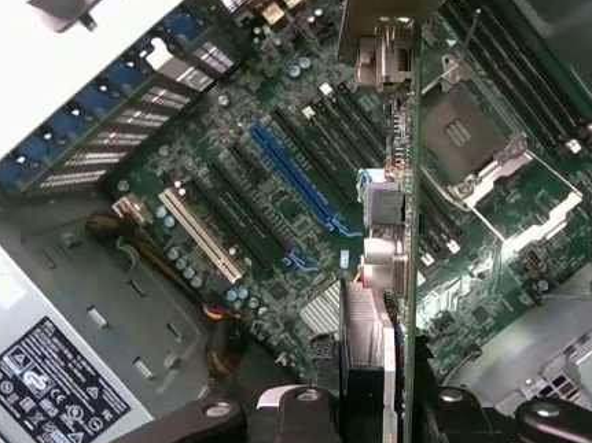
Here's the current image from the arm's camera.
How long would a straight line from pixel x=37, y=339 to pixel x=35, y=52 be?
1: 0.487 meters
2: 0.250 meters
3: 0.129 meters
2

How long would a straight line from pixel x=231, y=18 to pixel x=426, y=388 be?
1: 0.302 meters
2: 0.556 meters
1

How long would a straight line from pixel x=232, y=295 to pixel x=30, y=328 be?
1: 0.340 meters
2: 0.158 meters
2

